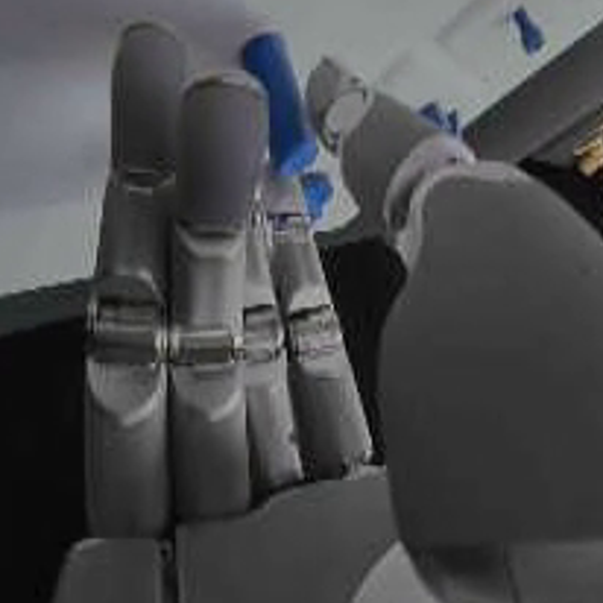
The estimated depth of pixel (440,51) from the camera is 18 centimeters.
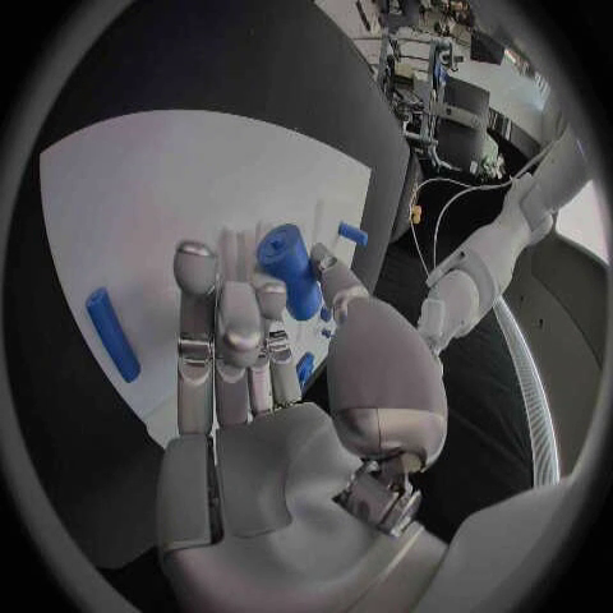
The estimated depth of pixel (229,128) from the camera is 8 centimeters.
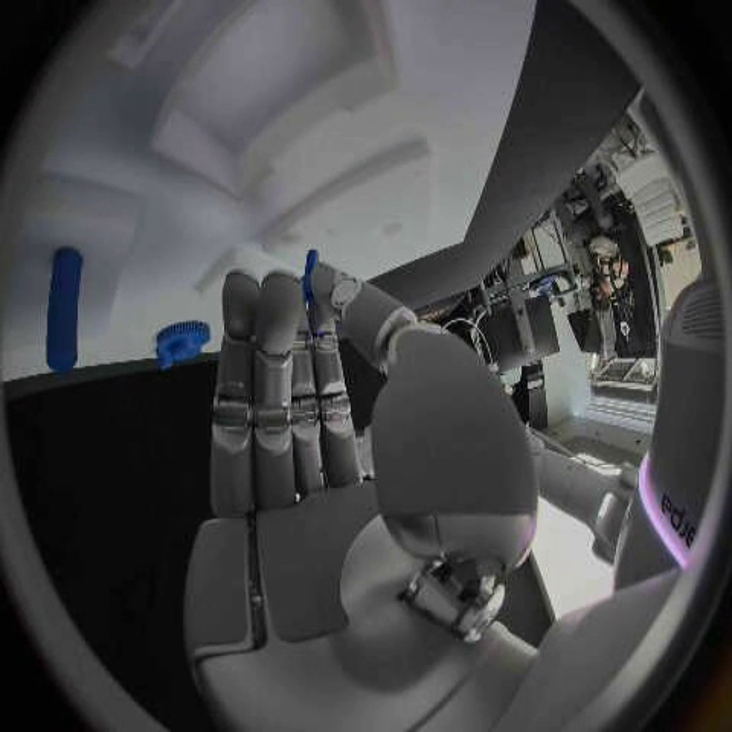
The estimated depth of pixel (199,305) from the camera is 15 centimeters.
